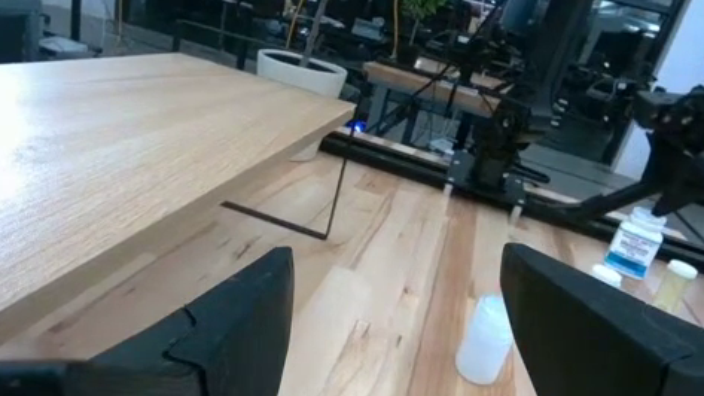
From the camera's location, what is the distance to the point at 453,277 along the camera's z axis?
505mm

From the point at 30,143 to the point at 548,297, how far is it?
223 millimetres

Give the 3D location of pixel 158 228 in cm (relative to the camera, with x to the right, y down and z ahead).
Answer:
(-7.3, 1.1, 18.1)

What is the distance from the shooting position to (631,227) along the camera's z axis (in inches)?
23.52

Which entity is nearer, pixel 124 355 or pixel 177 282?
pixel 124 355

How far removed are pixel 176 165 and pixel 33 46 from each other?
338.1cm

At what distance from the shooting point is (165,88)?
13.79 inches

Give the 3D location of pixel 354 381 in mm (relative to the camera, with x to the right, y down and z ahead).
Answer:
(2, 127, 336)

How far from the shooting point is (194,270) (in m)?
0.41

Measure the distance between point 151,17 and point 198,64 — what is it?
3740 millimetres

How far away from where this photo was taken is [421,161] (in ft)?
2.60

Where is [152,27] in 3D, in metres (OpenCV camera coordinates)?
(-1.555, -1.330, 3.709)

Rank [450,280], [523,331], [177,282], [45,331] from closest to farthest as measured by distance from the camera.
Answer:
[523,331] < [45,331] < [177,282] < [450,280]

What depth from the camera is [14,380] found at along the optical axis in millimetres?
36

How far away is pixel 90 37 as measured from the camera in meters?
3.52

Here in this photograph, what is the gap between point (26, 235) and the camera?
15.1cm

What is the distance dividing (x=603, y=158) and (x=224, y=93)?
3.90 meters

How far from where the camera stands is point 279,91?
1.449 ft

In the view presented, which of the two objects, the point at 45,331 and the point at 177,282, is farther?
the point at 177,282

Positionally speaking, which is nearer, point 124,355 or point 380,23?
point 124,355

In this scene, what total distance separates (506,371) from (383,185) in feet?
1.21

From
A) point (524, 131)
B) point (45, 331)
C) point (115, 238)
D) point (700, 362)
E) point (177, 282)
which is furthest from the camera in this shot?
point (524, 131)

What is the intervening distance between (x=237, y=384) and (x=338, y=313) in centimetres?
33.9
